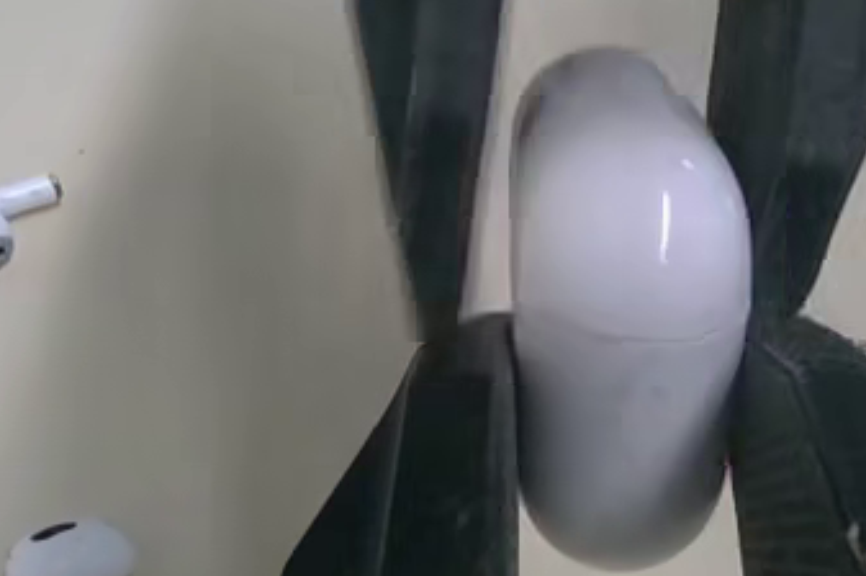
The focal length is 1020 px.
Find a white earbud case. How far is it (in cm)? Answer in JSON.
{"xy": [618, 312], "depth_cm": 7.5}
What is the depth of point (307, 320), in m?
0.185
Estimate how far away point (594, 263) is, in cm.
7.6
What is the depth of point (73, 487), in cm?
15.3
